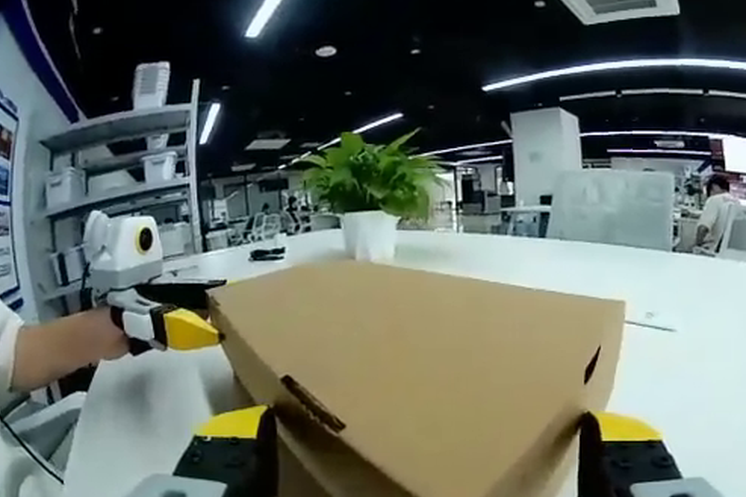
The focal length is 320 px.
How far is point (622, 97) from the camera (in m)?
3.666
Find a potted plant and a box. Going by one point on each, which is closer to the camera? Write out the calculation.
Potted plant: pixel (376, 185), depth: about 73.7 cm
Box: pixel (428, 394), depth: about 9.5 cm
Depths: 9.5 < 73.7
Closer to the camera: box
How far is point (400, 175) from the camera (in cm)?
75.4
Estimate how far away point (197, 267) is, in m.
0.915
